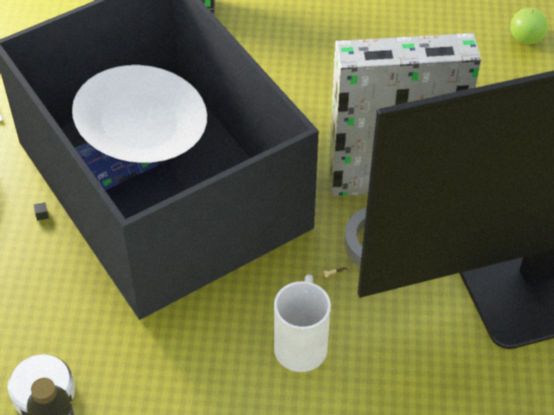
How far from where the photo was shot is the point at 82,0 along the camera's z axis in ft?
6.542

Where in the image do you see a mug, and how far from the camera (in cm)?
(301, 312), 153.9 cm

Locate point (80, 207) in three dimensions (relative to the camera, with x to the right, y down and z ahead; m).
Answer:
(-0.279, 0.001, 1.583)

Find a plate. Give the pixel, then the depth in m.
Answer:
(139, 113), 1.658 m

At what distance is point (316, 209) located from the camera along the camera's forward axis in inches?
66.99

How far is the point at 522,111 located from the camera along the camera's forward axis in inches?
49.98

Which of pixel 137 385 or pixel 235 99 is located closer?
pixel 137 385

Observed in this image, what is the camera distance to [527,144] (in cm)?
132.2

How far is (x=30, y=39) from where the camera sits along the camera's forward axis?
163.8 centimetres

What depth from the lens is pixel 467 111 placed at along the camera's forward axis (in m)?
1.239

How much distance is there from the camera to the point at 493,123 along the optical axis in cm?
127.0

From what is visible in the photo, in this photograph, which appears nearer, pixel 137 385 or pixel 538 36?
pixel 137 385

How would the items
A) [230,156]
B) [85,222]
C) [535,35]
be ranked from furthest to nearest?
1. [535,35]
2. [230,156]
3. [85,222]

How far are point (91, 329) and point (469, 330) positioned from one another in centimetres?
53.3

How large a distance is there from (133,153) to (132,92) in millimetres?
127

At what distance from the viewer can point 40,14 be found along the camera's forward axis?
1.971m

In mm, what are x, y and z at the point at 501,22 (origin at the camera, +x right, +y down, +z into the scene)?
(396, -327, 1961)

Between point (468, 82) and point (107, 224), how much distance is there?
0.532 m

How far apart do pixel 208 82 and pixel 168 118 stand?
0.139m
